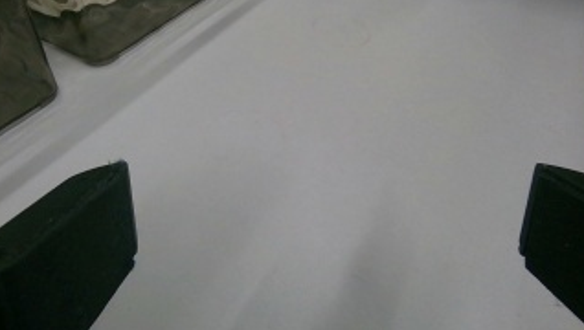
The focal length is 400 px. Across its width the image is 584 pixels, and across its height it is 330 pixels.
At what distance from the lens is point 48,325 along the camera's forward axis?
6.3cm

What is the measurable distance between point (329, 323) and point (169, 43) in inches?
7.29

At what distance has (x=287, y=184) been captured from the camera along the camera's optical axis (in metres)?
0.182

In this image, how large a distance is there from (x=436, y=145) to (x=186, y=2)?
178 millimetres

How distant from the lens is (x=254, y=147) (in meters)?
0.193

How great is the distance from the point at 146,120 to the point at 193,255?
0.262ft

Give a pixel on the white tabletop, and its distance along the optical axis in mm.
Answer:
(344, 112), 217 mm

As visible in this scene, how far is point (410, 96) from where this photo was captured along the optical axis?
9.14 inches

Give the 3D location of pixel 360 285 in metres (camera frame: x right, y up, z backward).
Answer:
(0.026, -0.046, -0.154)

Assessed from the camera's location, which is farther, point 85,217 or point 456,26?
point 456,26

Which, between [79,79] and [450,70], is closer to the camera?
[79,79]

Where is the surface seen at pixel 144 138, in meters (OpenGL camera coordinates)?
(-0.070, 0.013, -0.189)

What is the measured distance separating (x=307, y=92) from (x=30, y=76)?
136 mm

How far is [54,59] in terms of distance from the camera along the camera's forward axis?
0.217 m

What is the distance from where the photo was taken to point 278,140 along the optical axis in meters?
0.198

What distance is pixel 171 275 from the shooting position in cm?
14.9

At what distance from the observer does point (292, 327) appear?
0.142 m
